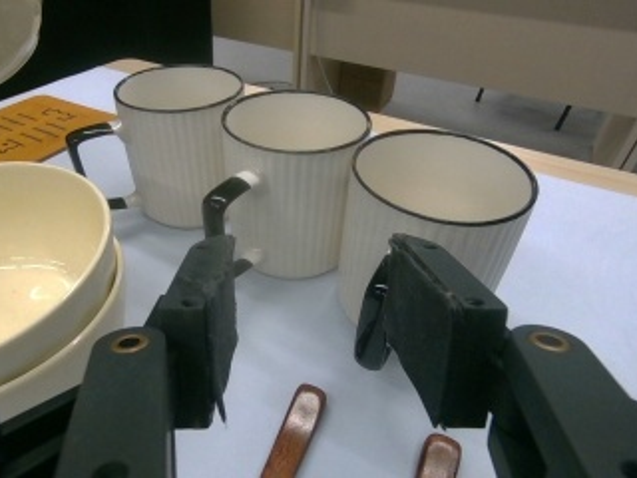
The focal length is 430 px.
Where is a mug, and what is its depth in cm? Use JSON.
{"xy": [172, 98], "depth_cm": 33.2}
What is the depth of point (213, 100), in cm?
33.1
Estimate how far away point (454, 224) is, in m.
0.18
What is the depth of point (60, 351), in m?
0.16
